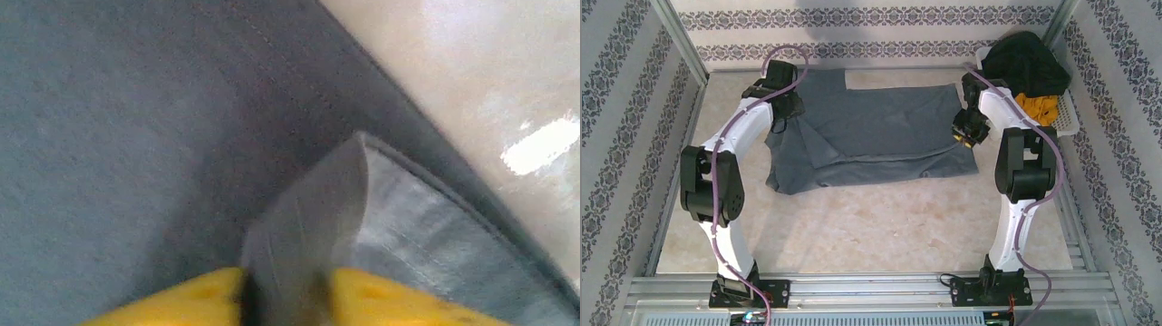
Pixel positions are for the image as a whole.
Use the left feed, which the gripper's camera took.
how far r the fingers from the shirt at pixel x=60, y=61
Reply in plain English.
The separation between the fingertips and the shirt at pixel x=60, y=61 measures 8.6 cm.
